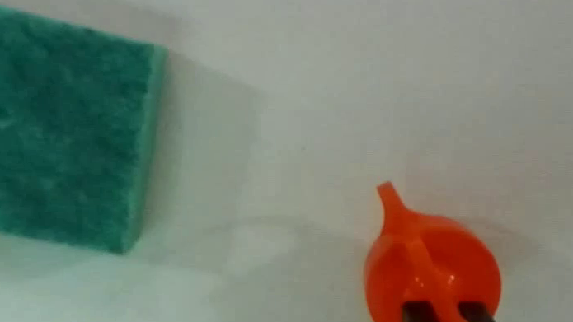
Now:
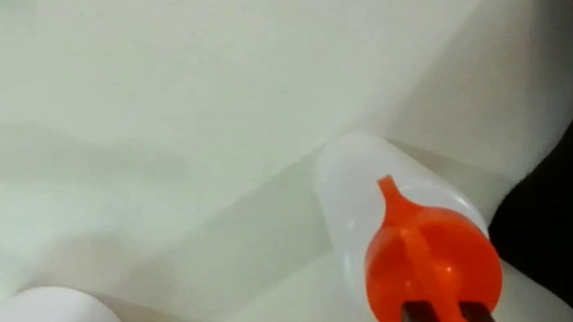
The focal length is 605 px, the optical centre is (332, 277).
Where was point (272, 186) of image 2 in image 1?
out of view
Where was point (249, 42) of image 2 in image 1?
out of view
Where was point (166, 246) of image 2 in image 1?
out of view
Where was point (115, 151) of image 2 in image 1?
out of view
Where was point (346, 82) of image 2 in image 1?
out of view
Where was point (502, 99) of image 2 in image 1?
out of view
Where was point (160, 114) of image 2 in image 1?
out of view
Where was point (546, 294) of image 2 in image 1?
out of view
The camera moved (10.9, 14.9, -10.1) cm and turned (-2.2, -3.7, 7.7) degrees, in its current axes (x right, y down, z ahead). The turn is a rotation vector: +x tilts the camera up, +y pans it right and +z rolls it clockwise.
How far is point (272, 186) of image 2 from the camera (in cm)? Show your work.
Match in image 1: out of view, so can't triangulate
Depth ~ 35.2 cm
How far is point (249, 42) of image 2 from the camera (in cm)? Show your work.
Match in image 1: out of view, so can't triangulate
Depth ~ 32.6 cm
